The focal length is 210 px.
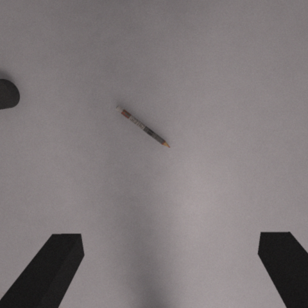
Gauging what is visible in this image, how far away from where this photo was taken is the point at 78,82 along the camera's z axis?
294 mm

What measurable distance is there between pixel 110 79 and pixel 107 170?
0.432 ft

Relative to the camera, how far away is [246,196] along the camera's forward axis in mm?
331

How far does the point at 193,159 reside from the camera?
12.48 inches

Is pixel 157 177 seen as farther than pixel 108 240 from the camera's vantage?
No

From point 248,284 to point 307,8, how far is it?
0.440m

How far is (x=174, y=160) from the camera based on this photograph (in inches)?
12.59

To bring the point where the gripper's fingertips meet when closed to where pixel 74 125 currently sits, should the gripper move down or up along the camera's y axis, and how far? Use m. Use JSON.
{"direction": "up", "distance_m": 0.083}

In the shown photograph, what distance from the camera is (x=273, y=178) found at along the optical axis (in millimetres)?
318

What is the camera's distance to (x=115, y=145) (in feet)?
1.044

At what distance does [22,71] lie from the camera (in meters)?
0.295

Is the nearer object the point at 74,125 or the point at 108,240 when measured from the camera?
the point at 74,125

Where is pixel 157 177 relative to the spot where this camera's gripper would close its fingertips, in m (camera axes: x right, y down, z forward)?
(-0.003, -0.006, 0.228)

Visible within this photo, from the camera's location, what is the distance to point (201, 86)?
284mm

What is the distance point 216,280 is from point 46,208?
32.5 centimetres

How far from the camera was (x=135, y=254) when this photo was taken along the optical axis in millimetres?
380

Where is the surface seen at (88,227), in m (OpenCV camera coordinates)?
(-0.110, 0.124, 0.368)

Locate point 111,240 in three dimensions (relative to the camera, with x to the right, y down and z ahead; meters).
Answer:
(-0.072, 0.149, 0.374)

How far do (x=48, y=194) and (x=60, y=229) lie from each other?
0.067 meters

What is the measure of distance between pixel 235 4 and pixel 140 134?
20.0cm

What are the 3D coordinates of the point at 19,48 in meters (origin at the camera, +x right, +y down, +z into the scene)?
(-0.173, -0.136, 0.286)

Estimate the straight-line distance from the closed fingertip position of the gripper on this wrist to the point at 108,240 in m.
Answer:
0.304

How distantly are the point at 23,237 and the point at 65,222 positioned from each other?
85 mm
